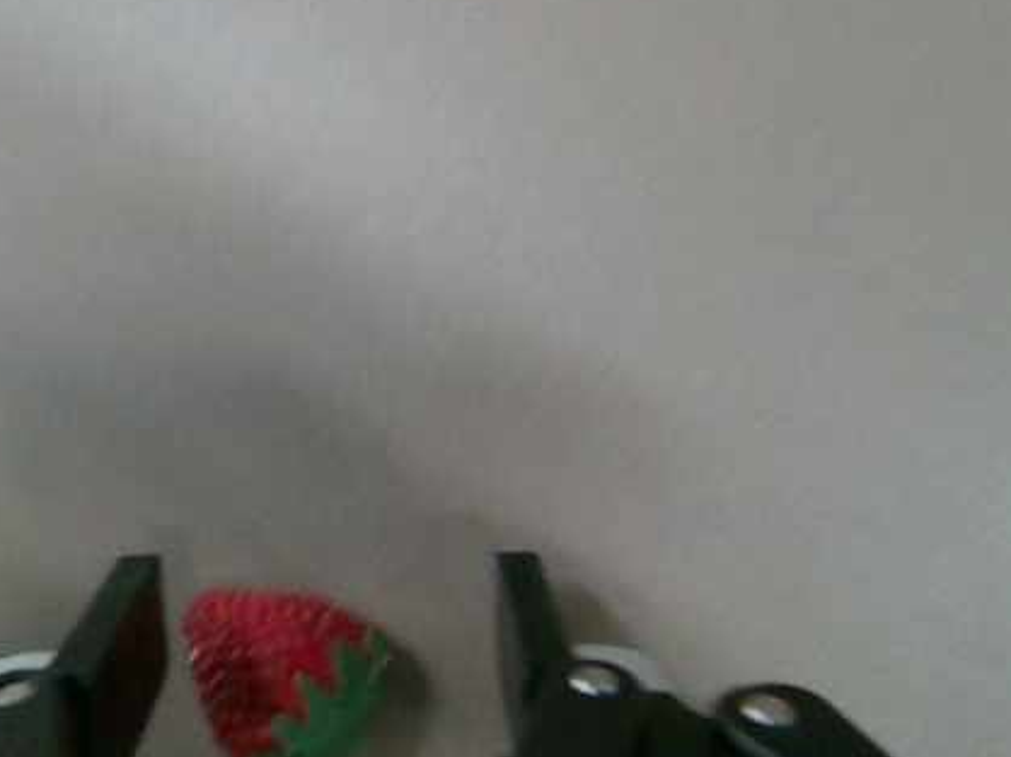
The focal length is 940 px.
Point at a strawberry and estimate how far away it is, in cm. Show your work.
Location: (286, 666)
Endpoints: (197, 685), (378, 696)
Size in the image = √((378 − 197)² + (696 − 685)²) = 181 px
Actual size ≈ 3.2 cm
Distance = focal length × actual size ÷ size in the image = 940 × 3.2 ÷ 181 = 16.6 cm
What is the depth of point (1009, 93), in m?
0.165
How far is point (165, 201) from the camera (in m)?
0.214
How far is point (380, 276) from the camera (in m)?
0.193
